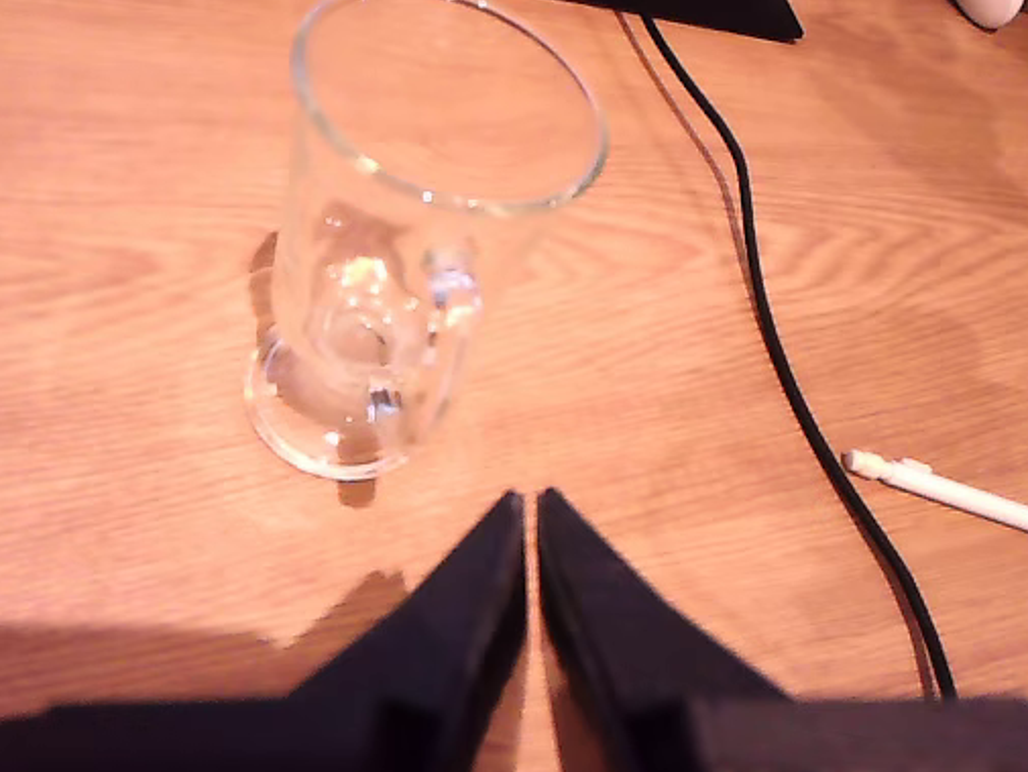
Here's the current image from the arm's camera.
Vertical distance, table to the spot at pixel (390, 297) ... 8.5 cm
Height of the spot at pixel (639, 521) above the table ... 0.0 cm
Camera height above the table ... 22.4 cm
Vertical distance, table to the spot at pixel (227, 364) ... 0.0 cm
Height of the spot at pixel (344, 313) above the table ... 7.1 cm
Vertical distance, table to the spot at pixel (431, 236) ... 10.6 cm
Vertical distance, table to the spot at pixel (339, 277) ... 8.1 cm
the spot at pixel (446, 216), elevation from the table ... 11.3 cm
